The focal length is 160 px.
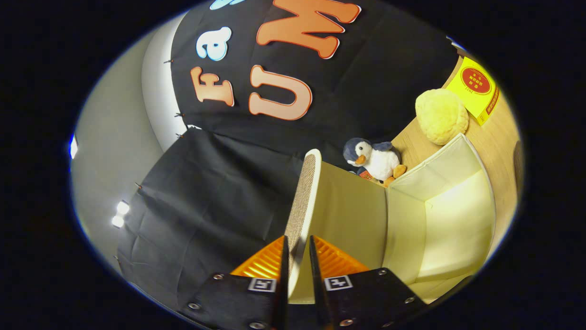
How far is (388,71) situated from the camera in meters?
0.36

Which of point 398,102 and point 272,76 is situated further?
point 272,76

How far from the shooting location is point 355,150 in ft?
1.42

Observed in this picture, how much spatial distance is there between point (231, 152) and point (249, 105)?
43.6 cm

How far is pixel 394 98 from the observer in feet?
1.45

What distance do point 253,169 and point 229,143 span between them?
0.955 feet

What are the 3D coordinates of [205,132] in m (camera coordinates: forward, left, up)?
(1.074, 0.691, 0.305)

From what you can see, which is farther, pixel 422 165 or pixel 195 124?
pixel 195 124

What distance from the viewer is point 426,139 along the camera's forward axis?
0.34 m

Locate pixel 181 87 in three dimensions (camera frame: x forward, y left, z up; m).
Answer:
(0.687, 0.727, 0.595)

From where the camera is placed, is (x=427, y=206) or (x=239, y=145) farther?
(x=239, y=145)

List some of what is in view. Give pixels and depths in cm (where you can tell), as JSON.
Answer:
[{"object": "yellow carton", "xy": [475, 89]}, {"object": "box", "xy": [463, 162]}, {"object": "pale yellow fluffy ball", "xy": [440, 115]}, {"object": "plush penguin", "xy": [375, 159], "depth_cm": 42.7}, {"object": "wooden table", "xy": [494, 137]}]

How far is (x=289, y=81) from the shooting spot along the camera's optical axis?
541mm

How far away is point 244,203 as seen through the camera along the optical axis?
0.83m

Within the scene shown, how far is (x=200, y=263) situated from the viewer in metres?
0.56

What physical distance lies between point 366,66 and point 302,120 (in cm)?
41.8

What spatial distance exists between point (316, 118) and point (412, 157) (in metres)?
0.45

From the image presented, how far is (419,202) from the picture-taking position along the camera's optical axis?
0.800 ft
